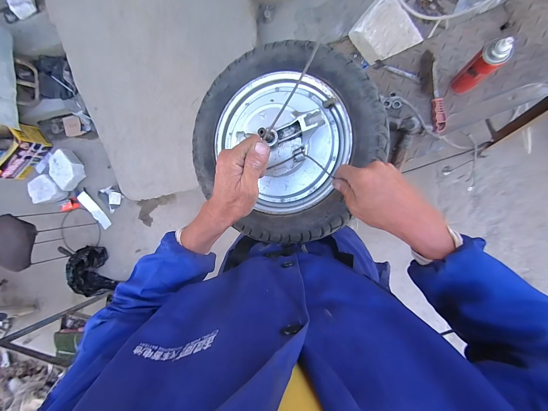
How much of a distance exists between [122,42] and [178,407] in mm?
1828

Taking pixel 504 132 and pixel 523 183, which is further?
pixel 523 183

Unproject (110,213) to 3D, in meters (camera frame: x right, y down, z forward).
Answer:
(-1.271, 0.062, 1.801)

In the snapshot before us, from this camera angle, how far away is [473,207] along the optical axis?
4.611ft

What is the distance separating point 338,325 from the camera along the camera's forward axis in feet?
0.784

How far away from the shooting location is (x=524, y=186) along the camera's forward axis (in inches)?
56.22

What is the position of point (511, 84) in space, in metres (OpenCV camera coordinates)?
(0.670, -0.344, 0.655)

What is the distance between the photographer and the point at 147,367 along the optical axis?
23.9 centimetres

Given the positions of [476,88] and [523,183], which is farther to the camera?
[523,183]

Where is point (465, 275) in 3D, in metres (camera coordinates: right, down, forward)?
(0.217, 0.080, 0.263)

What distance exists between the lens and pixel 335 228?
0.436 metres

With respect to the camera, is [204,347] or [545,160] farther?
[545,160]

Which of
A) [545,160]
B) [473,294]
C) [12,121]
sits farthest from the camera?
[12,121]

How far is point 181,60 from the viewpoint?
4.562 ft

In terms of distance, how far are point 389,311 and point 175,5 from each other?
175.8 cm

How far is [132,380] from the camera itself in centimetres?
22.5

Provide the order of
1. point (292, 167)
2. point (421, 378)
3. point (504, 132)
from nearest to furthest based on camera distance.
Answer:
point (421, 378), point (292, 167), point (504, 132)

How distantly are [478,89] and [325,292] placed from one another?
2.541 feet

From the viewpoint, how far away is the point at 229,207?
1.025 feet

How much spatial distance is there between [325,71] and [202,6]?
130.6 cm

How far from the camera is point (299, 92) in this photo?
1.457 feet

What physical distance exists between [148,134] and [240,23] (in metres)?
0.900

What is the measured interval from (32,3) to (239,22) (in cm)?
135.6
